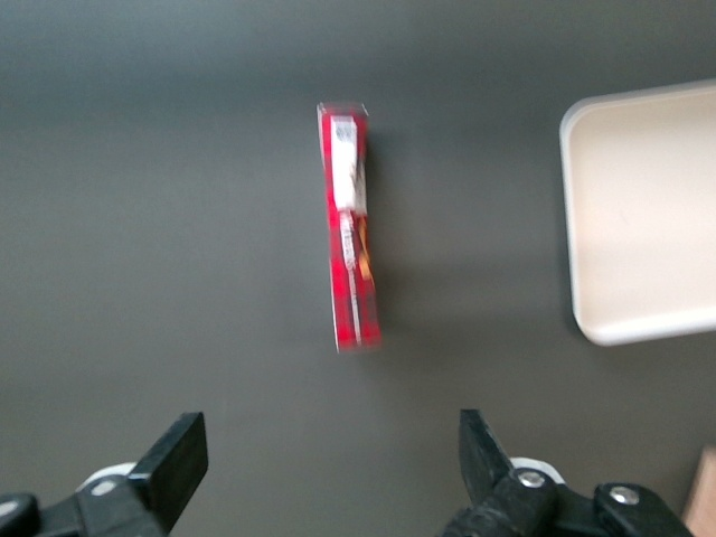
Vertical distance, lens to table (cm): 48.6
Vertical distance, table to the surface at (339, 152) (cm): 10.9
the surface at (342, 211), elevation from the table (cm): 11.0
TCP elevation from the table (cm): 33.0
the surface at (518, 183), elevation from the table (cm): 0.0
